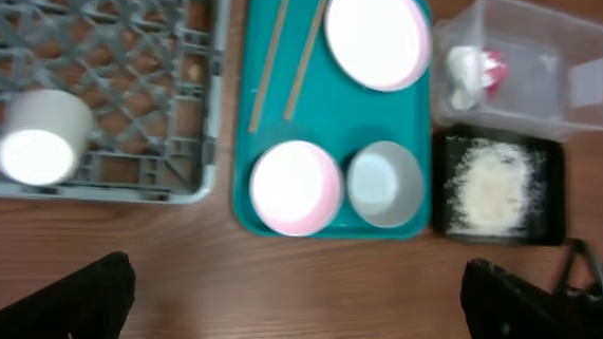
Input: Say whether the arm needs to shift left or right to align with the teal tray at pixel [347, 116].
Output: right
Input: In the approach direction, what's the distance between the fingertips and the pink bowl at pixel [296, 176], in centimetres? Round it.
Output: 33
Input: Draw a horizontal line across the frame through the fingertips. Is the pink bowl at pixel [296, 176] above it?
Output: yes
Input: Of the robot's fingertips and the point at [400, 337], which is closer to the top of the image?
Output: the robot's fingertips
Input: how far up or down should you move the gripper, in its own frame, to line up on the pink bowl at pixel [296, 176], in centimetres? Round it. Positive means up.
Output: -16
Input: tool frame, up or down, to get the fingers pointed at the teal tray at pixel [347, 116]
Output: down
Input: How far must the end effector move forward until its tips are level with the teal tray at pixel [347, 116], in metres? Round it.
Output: 0.42
